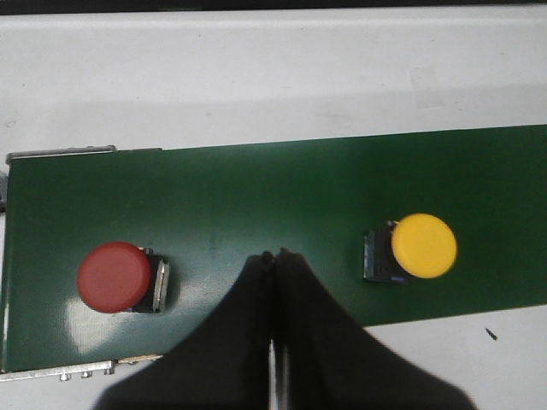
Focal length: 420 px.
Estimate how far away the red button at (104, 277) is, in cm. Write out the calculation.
Actual size: about 3.8 cm
Edge pixels: (78, 277), (149, 277)
Size in the image = 149 - 78 = 71 px
Distance from the camera = focal length * actual size / size in the image = 420 * 3.8 / 71 = 22.5 cm
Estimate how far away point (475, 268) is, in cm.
32.0
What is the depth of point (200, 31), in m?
0.44
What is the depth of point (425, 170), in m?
0.34
